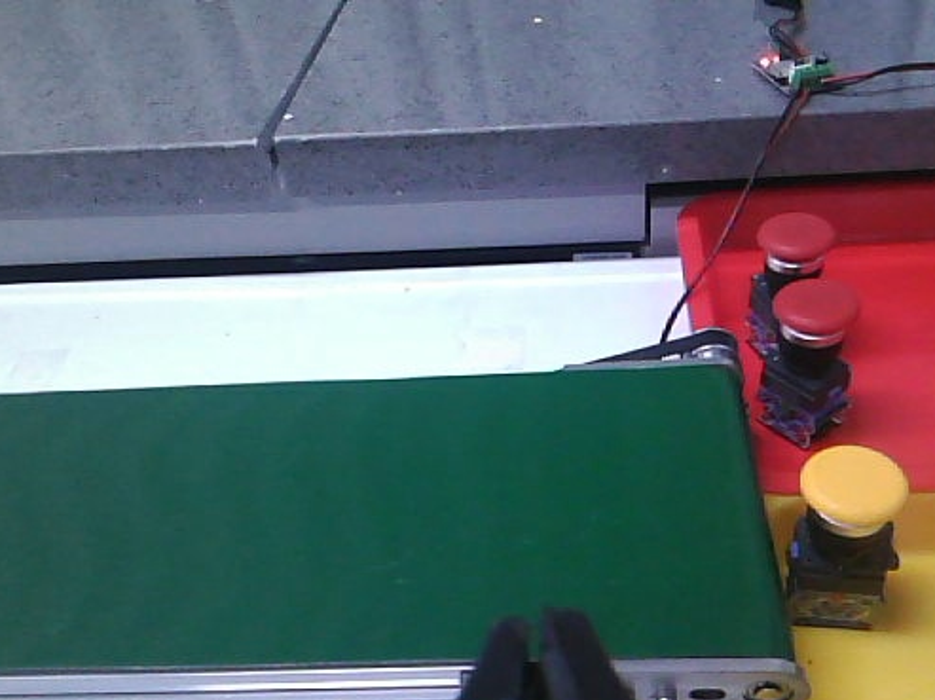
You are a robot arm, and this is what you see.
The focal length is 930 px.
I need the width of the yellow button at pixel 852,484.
4 cm
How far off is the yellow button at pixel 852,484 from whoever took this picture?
34 cm or so.
